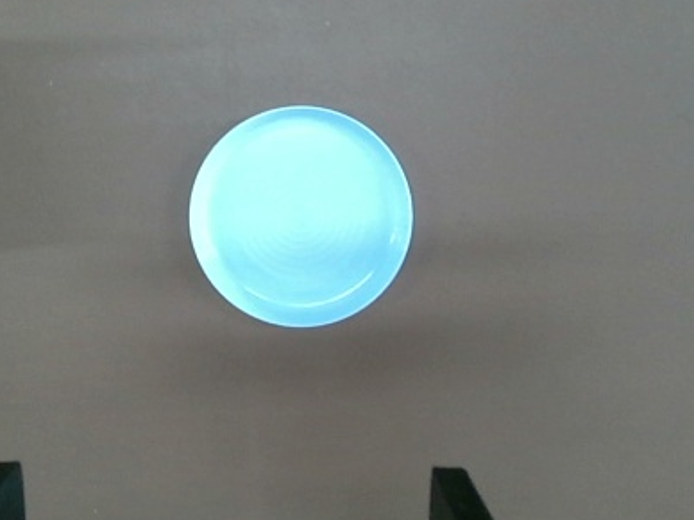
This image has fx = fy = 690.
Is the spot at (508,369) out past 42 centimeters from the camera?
Yep
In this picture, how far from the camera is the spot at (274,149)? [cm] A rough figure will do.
57 centimeters or so.
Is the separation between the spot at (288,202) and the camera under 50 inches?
Yep
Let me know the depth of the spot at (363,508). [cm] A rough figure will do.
It's about 65 centimeters away.
